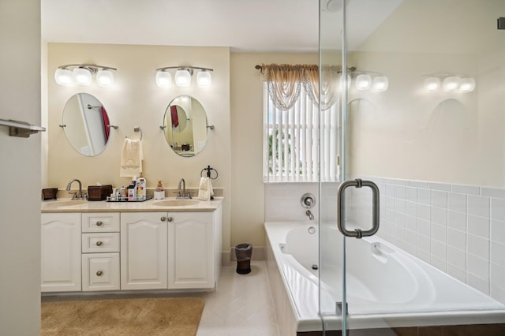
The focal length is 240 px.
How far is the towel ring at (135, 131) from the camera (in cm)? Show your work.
Edges: (125, 136), (142, 136)
True size ≈ 20.5 cm
Size in pixels = 142 - 125 = 17 px
Distance = focal length * true size / size in pixels = 240 * 20.5 / 17 = 289.4 cm
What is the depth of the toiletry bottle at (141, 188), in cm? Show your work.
Edges: (140, 177), (141, 200)
True size ≈ 25.5 cm
Size in pixels = sqrt((141 - 140)^2 + (200 - 177)^2) = 23 px
Distance = focal length * true size / size in pixels = 240 * 25.5 / 23 = 266.1 cm
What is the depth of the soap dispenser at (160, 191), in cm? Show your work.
Edges: (159, 180), (159, 199)
True size ≈ 21.8 cm
Size in pixels = 199 - 180 = 19 px
Distance = focal length * true size / size in pixels = 240 * 21.8 / 19 = 275.4 cm
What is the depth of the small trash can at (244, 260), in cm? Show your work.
Edges: (243, 243), (243, 274)
True size ≈ 34.7 cm
Size in pixels = 274 - 243 = 31 px
Distance = focal length * true size / size in pixels = 240 * 34.7 / 31 = 268.6 cm
